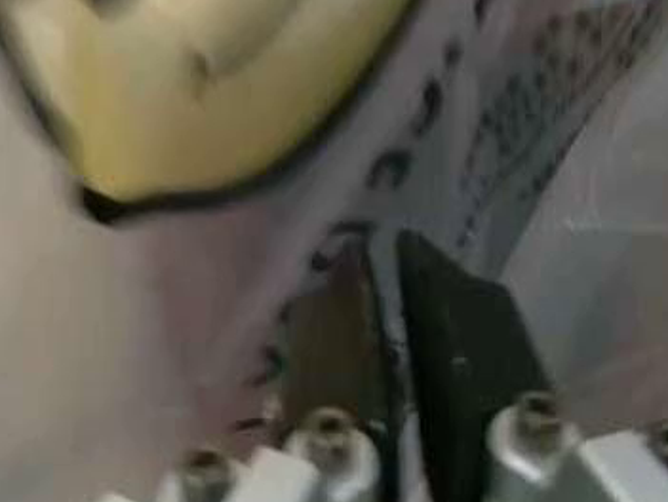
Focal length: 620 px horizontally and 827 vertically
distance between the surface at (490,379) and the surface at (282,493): 3.6cm
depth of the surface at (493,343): 10.0cm
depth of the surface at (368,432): 8.8cm
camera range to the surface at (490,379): 9.3cm
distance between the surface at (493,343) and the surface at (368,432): 2.5cm
